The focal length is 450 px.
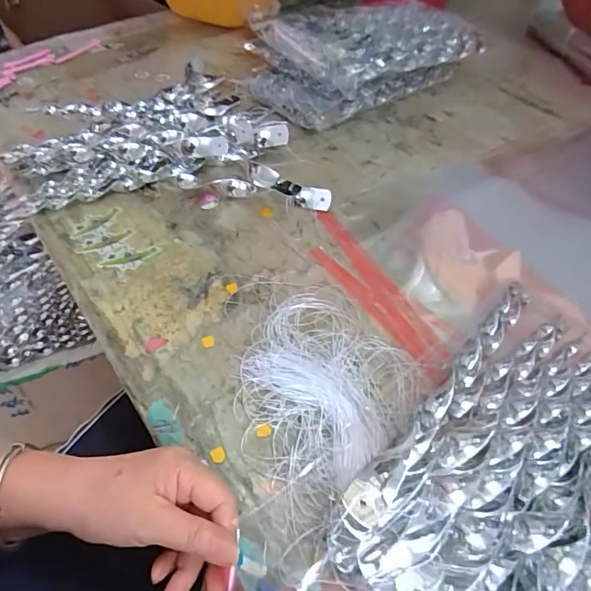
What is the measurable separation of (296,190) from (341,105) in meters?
0.21

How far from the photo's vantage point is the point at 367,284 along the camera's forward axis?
460mm

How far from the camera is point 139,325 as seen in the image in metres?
0.41

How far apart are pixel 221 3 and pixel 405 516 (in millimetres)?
812

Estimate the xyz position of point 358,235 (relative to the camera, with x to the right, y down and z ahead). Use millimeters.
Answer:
(70, -68, 508)

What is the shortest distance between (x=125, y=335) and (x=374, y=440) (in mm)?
232

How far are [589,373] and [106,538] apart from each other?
388 millimetres

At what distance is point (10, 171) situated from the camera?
0.53 metres

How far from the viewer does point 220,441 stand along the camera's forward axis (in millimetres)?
351

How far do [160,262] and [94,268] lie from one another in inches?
2.59

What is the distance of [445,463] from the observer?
319 mm

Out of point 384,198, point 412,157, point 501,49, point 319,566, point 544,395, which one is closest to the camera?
point 319,566

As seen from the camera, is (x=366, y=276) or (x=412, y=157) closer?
(x=366, y=276)

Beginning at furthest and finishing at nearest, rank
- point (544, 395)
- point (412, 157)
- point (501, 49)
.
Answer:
point (501, 49) > point (412, 157) > point (544, 395)

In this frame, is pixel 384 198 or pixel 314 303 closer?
pixel 314 303

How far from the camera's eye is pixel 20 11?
1.27m

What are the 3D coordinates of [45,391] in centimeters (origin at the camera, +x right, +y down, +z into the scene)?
(-43.6, 16.6, 76.9)

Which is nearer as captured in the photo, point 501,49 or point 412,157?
point 412,157

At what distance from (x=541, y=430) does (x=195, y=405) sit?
26.4 cm

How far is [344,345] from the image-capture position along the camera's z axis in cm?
40.7

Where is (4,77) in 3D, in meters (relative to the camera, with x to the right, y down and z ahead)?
(-0.452, -0.339, 0.658)

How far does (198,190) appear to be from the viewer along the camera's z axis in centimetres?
51.2

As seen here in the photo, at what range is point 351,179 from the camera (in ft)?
1.84
